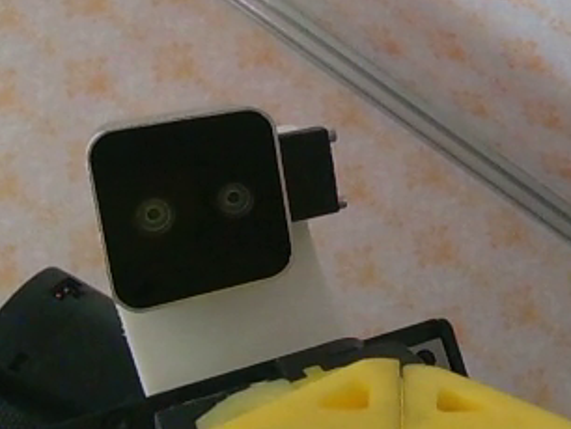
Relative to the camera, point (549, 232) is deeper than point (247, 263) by 68.4 centimeters.
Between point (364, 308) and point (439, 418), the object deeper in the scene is point (364, 308).
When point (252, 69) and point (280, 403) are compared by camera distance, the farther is point (252, 69).
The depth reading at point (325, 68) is 86.0 centimeters.
